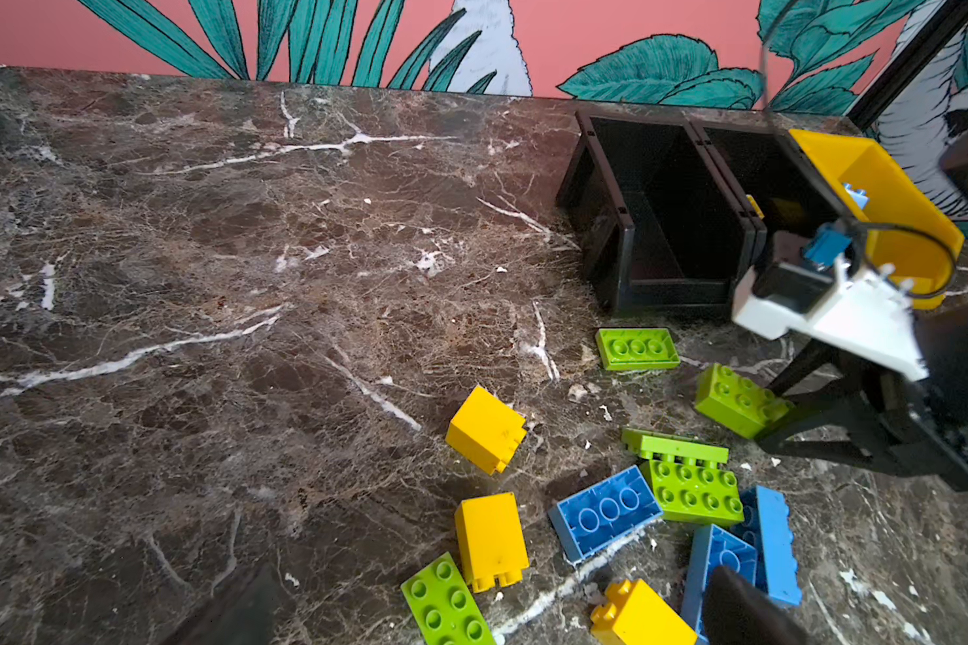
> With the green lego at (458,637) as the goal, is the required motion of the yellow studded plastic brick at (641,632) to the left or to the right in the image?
left
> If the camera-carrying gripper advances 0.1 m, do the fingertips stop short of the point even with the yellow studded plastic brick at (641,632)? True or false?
false
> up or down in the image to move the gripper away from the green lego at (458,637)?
up
